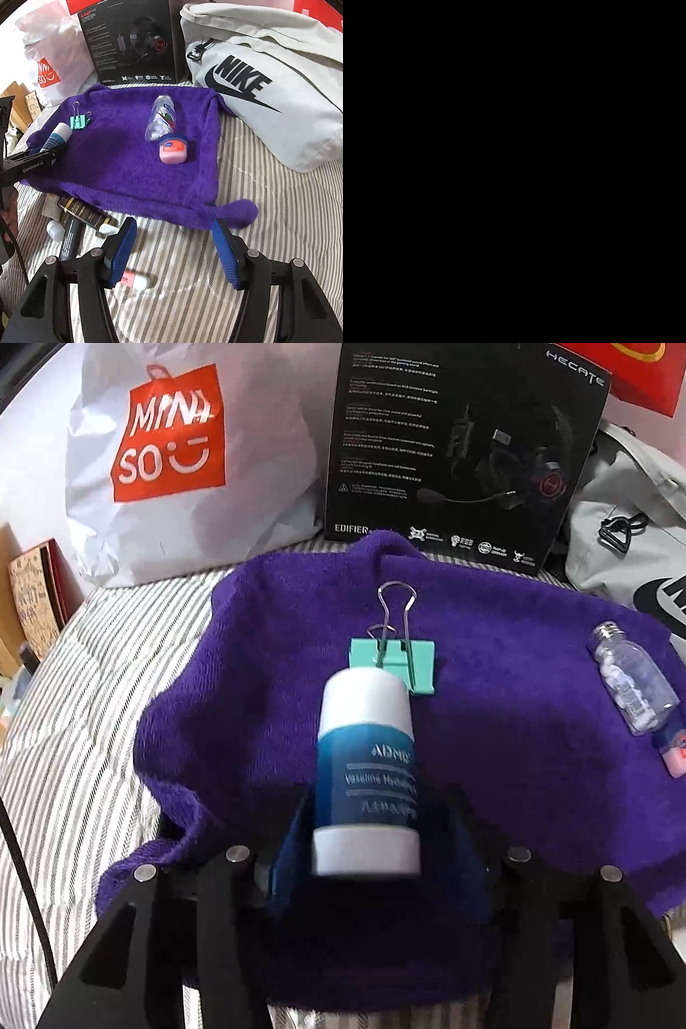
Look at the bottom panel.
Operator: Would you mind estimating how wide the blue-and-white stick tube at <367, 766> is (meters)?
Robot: 0.033m.
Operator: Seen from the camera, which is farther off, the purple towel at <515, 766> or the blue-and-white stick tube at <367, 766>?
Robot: The purple towel.
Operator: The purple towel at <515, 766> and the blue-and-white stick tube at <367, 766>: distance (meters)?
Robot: 0.083m.
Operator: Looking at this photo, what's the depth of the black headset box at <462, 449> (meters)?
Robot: 0.183m.
